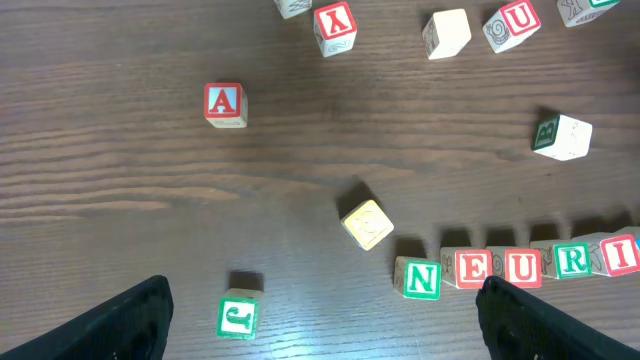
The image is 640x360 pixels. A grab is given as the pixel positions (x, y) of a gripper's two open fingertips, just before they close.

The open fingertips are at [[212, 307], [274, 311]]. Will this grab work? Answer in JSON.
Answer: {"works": true}

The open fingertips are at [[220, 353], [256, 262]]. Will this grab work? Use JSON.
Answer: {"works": true}

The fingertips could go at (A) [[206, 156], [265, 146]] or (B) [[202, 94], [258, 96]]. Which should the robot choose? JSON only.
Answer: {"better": "B", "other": "misses"}

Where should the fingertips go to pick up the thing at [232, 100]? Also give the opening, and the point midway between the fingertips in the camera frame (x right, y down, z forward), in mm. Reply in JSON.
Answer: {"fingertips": [[200, 111], [259, 110]], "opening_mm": 52, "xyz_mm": [-82, -62, 290]}

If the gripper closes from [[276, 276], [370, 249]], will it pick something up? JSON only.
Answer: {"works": false, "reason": "finger_hits_object"}

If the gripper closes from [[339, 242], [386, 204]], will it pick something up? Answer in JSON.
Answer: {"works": true}

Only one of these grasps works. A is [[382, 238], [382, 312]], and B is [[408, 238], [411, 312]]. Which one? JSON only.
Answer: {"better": "B", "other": "slips"}

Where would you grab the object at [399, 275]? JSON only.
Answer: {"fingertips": [[413, 241], [413, 308]]}

